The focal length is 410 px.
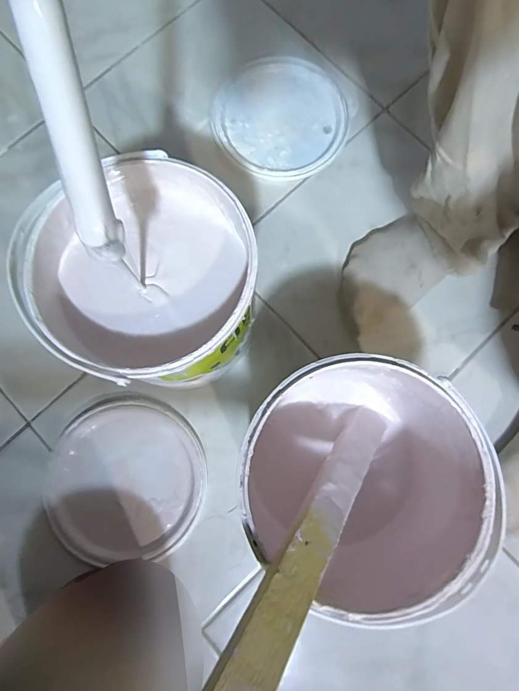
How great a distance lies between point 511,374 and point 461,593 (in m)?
0.30

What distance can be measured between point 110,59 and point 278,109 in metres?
0.24

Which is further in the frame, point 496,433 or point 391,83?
point 391,83

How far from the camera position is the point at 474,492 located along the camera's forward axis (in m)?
0.30

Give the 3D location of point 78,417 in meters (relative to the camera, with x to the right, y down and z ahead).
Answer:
(-0.208, 0.083, 0.470)

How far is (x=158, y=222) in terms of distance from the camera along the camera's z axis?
1.196 feet

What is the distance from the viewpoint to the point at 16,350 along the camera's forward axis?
478 millimetres

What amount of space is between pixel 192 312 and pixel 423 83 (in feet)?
1.49

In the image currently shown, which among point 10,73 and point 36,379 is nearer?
point 36,379

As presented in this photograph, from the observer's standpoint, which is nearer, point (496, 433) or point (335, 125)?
point (496, 433)

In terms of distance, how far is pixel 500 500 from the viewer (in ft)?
0.93

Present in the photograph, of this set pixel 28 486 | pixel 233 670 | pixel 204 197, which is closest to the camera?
pixel 233 670

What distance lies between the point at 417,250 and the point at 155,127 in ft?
1.22

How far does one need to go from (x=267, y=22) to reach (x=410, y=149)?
27.3cm

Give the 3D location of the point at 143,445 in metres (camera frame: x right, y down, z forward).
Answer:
(-0.132, 0.114, 0.464)

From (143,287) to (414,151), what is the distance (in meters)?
0.40

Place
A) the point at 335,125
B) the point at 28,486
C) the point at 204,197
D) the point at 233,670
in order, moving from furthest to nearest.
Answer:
the point at 335,125, the point at 28,486, the point at 204,197, the point at 233,670

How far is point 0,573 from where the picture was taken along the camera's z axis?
0.45 m

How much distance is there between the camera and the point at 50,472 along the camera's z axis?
0.46 meters

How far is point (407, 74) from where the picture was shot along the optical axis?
0.54 metres

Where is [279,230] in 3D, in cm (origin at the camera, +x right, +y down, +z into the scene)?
(2.5, -14.5, 51.2)

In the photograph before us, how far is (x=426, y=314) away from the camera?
487mm

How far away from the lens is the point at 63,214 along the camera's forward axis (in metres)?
0.34
